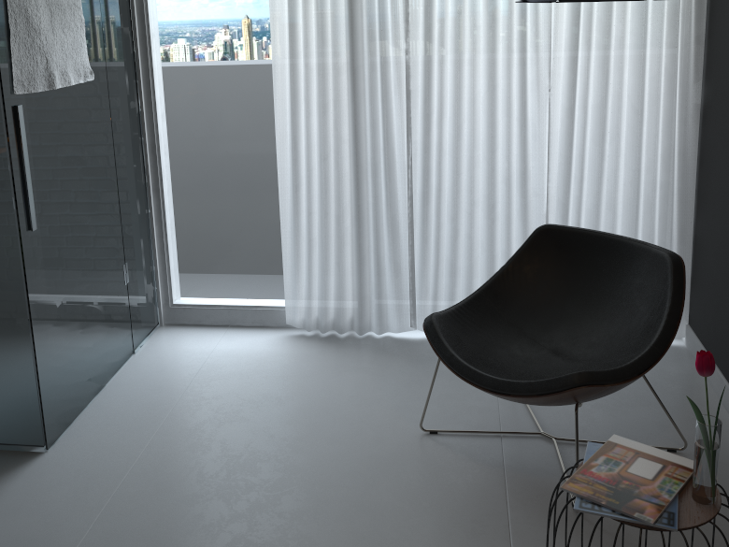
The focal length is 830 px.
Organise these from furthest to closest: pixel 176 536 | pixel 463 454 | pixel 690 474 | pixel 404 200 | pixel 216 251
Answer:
pixel 216 251
pixel 404 200
pixel 463 454
pixel 176 536
pixel 690 474

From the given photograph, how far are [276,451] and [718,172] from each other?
2026 mm

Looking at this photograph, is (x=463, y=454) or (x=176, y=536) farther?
(x=463, y=454)

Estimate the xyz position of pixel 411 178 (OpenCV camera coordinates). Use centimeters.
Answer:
(21, -43, 373)

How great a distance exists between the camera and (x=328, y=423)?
324cm

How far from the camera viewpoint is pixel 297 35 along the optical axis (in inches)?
141

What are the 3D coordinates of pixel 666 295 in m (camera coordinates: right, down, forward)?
(1.01, 0.07, 2.84)

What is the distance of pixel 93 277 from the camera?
341 cm

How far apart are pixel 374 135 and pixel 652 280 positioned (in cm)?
136

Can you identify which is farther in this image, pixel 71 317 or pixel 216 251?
pixel 216 251

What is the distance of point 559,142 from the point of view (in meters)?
3.64

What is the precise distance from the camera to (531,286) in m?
3.25

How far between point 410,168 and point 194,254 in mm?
1194

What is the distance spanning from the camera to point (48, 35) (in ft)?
9.53

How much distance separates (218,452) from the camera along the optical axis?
10.0 ft

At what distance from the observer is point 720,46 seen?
127 inches

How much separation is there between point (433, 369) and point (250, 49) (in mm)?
1674

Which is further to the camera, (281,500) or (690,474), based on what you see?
(281,500)

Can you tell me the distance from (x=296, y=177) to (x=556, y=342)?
1387 millimetres

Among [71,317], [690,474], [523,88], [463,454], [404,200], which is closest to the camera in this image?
[690,474]

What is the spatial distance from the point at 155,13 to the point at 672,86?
7.64 feet

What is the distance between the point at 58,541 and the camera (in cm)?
259

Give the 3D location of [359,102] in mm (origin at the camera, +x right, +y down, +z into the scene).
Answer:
(-22, -763, 3638)
